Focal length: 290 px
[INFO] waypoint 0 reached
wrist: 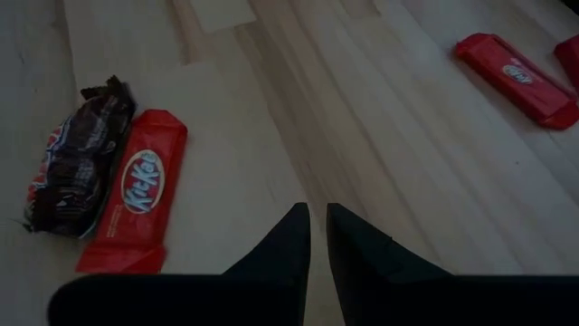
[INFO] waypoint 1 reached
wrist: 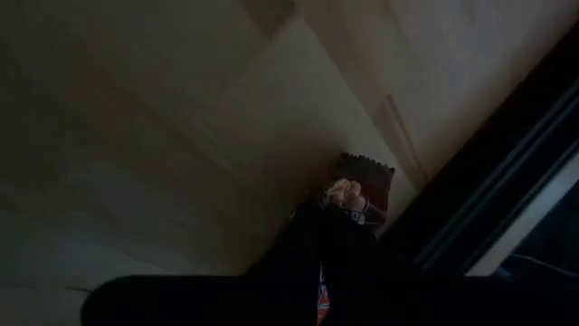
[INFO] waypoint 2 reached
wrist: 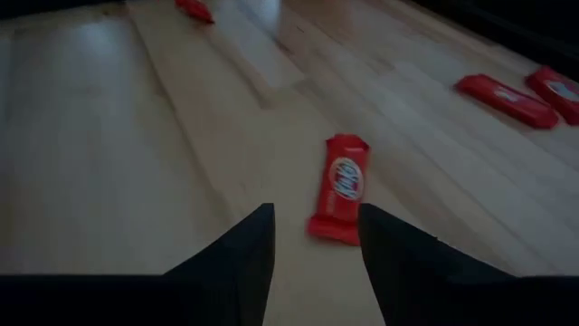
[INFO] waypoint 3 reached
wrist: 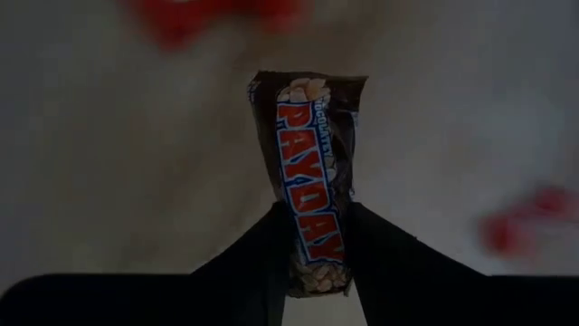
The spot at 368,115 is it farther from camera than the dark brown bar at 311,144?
yes
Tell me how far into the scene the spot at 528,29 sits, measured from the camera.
22.5 cm
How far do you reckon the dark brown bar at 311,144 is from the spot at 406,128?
12.1 cm
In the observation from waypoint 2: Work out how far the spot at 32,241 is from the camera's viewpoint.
18.3 cm
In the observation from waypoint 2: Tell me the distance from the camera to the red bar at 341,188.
20.2 cm
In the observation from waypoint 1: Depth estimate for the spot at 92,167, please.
7.8 cm
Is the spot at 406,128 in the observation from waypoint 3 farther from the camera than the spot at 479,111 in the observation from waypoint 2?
no
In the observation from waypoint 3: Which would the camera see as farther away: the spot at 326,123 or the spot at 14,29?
the spot at 14,29
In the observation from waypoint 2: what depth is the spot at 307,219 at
19.8 cm
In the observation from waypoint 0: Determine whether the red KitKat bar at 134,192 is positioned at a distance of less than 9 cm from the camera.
no
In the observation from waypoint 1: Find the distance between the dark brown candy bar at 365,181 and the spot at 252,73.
5.7 cm
